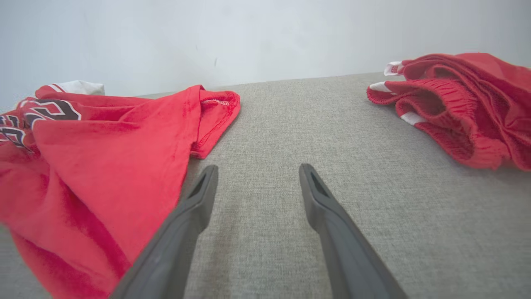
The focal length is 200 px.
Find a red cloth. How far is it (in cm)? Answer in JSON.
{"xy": [465, 90], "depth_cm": 14.0}
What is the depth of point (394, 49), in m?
0.445
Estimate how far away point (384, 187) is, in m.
0.137
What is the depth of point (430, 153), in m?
0.157
